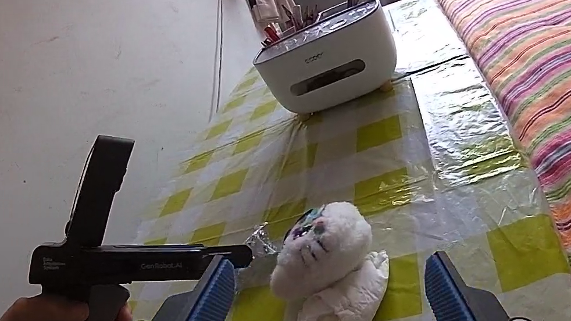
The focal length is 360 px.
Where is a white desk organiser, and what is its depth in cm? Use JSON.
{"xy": [330, 57], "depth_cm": 46.9}
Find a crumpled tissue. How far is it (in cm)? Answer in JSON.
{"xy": [348, 307], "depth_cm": 22.3}
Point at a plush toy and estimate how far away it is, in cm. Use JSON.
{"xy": [321, 249], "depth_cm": 23.2}
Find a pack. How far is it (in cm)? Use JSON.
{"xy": [263, 237], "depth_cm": 35.1}
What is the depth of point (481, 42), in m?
0.540
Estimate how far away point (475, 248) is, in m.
0.248
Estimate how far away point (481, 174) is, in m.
0.304
